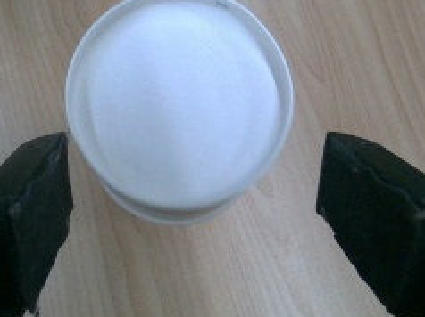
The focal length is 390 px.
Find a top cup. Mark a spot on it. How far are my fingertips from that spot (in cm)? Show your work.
Where the fingertips would meet: at (194, 159), depth ~ 11.2 cm
Top cup: at (179, 102), depth ~ 10.5 cm
Forward = object depth - fingertip depth = 10.5 - 11.2 = -0.7 cm
Right of the fingertips ~ -0.4 cm
Down from the fingertips ~ -1.6 cm
Straight-line distance = sqrt(forward**2 + right**2 + down**2) = sqrt((-0.7)**2 + (-0.4)**2 + (-1.6)**2) = 1.8 cm
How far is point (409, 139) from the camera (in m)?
0.27
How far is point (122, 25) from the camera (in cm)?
10.7
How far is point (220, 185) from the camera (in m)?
0.10
